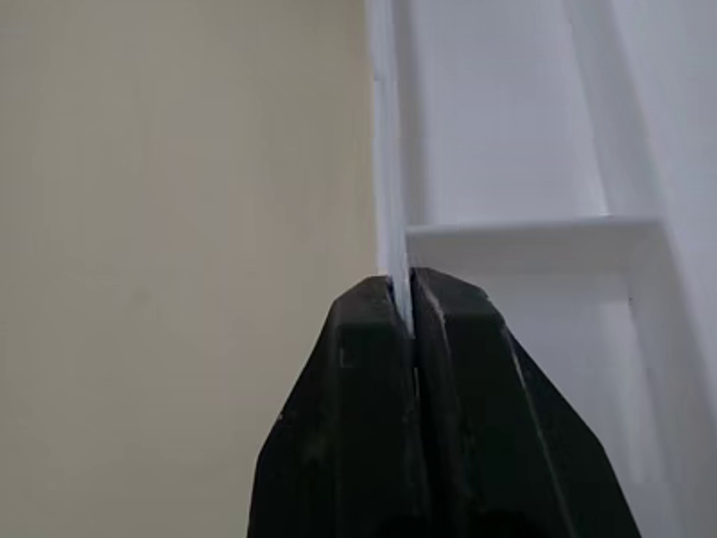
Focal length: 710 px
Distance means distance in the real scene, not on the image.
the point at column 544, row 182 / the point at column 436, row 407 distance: 6 centimeters
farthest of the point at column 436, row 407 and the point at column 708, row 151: the point at column 708, row 151
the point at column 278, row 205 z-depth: 12 centimeters
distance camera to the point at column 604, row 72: 13 centimeters
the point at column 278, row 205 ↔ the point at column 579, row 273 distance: 5 centimeters
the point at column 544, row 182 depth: 12 centimeters
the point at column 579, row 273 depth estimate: 11 centimeters
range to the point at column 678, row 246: 12 centimeters
